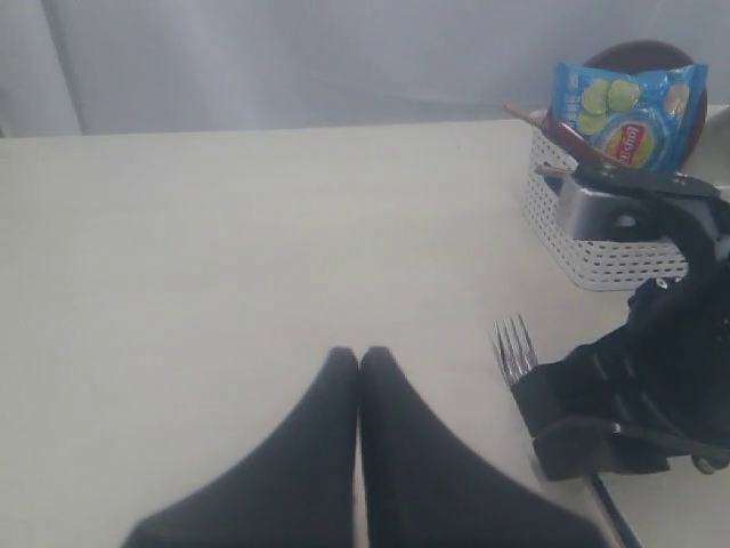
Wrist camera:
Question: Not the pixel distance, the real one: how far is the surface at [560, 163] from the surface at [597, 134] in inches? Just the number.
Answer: 1.3

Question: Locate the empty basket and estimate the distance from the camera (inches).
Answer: Can't see any empty basket

